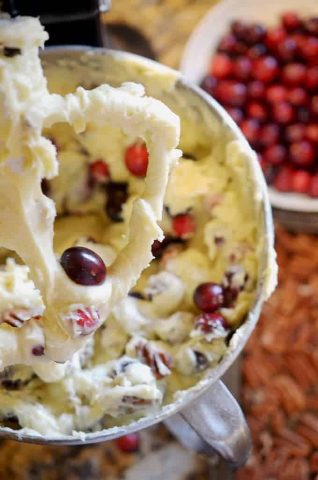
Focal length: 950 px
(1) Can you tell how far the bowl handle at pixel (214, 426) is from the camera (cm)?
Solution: Approximately 43.4 centimeters
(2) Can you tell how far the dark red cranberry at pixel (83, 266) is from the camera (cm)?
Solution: Approximately 37.9 centimeters
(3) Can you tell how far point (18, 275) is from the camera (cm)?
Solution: Approximately 44.6 centimeters
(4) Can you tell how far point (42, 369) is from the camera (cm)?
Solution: Approximately 43.4 centimeters
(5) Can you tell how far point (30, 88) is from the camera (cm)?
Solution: Approximately 35.5 centimeters
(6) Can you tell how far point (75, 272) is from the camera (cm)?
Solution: Approximately 38.0 centimeters
